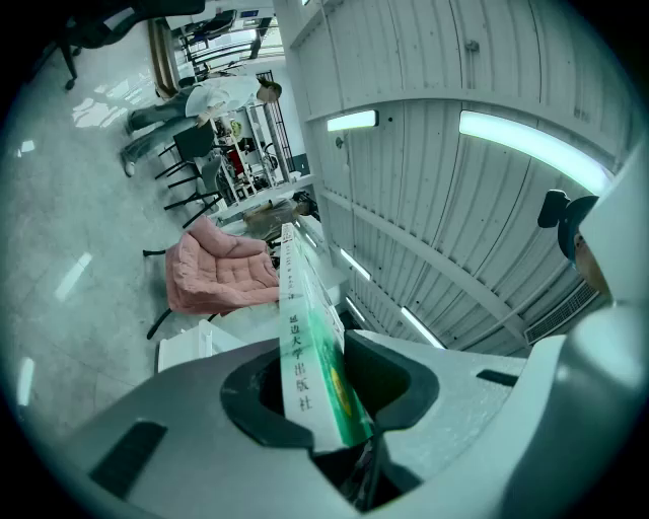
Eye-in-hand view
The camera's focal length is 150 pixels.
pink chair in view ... Yes
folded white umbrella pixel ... Can't see any folded white umbrella
